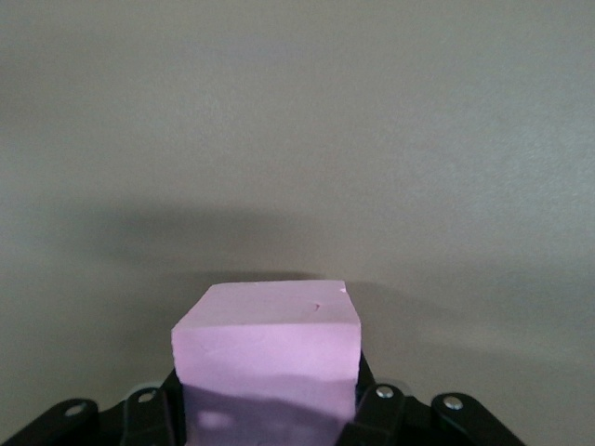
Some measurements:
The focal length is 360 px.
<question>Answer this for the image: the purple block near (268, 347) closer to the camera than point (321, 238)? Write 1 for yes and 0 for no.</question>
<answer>1</answer>
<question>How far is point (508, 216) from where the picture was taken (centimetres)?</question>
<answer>Somewhere near 19.2 centimeters.</answer>
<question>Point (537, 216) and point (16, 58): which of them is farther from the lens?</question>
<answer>It's point (16, 58).</answer>
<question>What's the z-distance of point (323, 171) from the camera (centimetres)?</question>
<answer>20.3 centimeters or so.</answer>
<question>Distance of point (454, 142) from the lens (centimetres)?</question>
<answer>Somewhere near 19.3 centimeters.</answer>
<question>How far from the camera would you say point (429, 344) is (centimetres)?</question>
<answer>It's 20.3 centimeters away.</answer>
